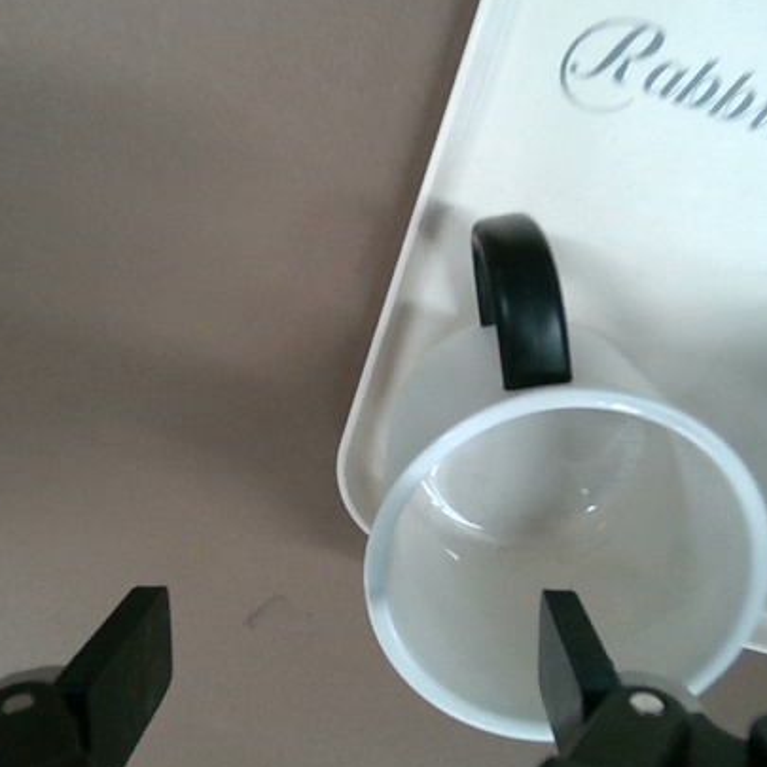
Query: tool tip to the cup @ x=563, y=561, distance please
Answer in cm. Number only.
Result: 10.5
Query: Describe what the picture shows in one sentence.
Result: A white mug with a black handle sits on a white tray with dark lettering, on a brownish surface, with two black gripper fingers at the bottom of the view.
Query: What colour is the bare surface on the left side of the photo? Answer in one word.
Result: Brown
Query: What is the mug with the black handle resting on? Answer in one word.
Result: Tray
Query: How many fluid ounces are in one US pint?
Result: 16 fluid ounces
